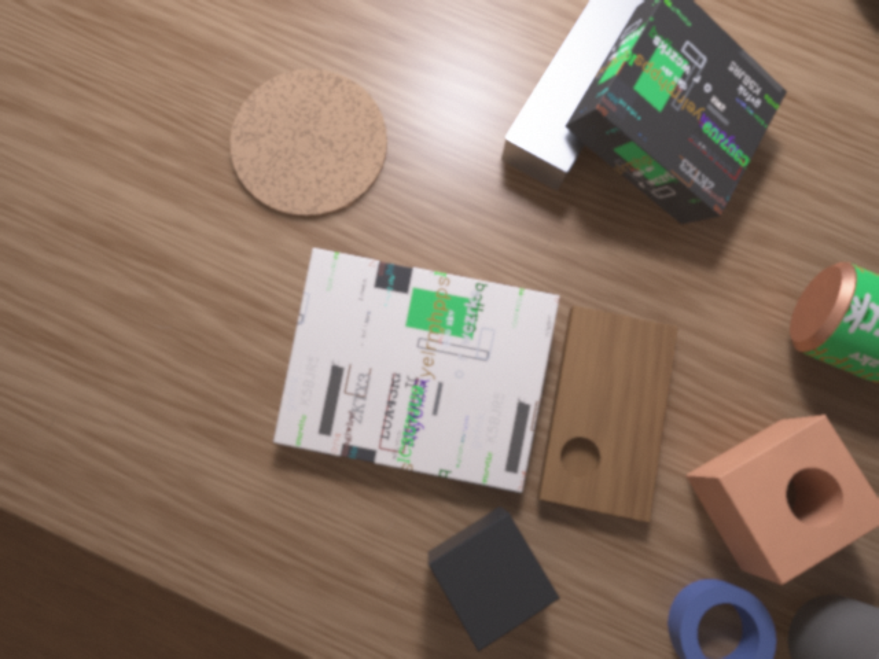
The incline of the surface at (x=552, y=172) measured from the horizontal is 89 degrees.
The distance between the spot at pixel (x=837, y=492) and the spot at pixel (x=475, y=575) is 18.6 centimetres.
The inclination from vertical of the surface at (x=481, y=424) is 81 degrees.
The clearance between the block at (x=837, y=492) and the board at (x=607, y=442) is 1.9 centimetres.
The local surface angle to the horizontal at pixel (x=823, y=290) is 90 degrees.
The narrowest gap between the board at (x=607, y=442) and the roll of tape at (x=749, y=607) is 4.0 centimetres.
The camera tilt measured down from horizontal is 79 degrees.
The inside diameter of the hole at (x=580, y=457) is 2.2 centimetres.
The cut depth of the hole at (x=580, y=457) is 0.8 centimetres.
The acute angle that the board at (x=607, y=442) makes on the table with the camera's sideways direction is 78 degrees.
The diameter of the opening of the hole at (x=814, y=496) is 2.9 centimetres.
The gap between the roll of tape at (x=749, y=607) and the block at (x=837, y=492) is 1.0 centimetres.
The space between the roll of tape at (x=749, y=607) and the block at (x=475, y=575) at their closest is 6.8 centimetres.
